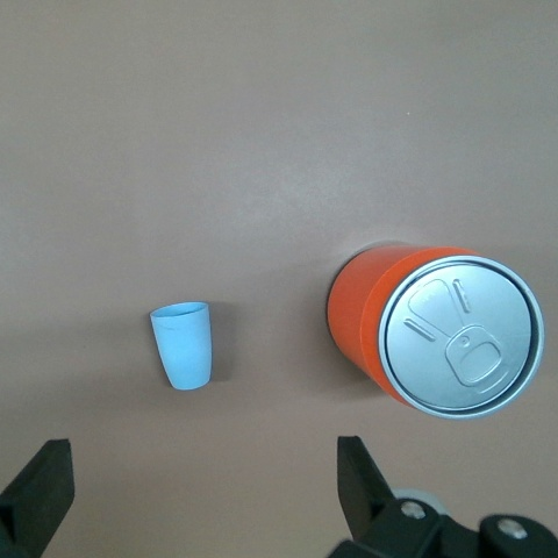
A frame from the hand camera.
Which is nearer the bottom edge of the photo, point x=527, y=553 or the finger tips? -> point x=527, y=553
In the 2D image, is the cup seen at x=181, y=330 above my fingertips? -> yes
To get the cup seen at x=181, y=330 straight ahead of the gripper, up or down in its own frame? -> down
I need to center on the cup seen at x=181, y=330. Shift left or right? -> left
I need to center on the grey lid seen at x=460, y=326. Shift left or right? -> right
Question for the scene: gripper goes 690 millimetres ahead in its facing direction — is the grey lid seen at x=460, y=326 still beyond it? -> no
